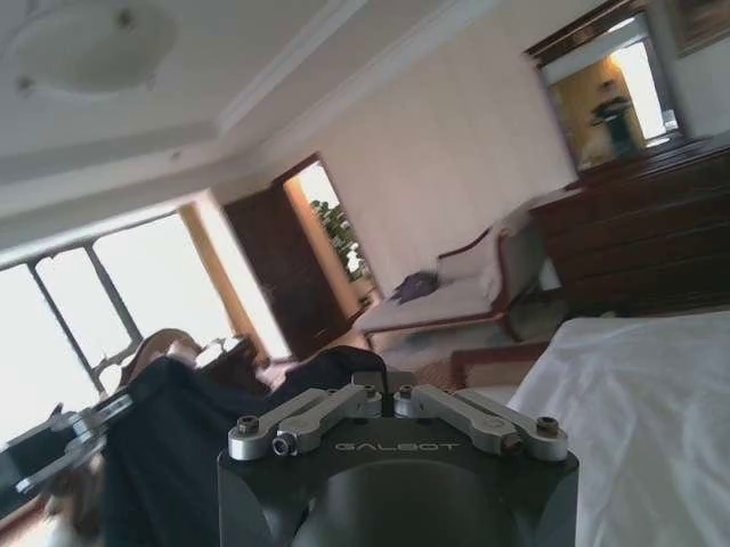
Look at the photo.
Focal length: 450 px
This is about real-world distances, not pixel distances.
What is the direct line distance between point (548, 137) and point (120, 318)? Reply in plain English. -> The estimated distance from point (120, 318) to point (548, 137) is 4.12 m.
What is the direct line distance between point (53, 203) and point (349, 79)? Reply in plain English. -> The estimated distance from point (349, 79) to point (53, 203) is 2.77 m.
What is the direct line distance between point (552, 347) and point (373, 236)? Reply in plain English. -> The estimated distance from point (373, 236) to point (552, 347) is 3.17 m.
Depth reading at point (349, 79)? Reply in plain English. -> Point (349, 79) is at a depth of 4.00 m.
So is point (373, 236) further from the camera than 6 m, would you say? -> nope
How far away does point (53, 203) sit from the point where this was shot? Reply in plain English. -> The camera sees point (53, 203) at a depth of 3.74 m.
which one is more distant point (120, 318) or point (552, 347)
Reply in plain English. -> Of point (120, 318) and point (552, 347), the camera is farther from point (120, 318).
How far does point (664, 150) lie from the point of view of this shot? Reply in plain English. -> From the viewpoint of this photo, point (664, 150) is 2.76 m away.
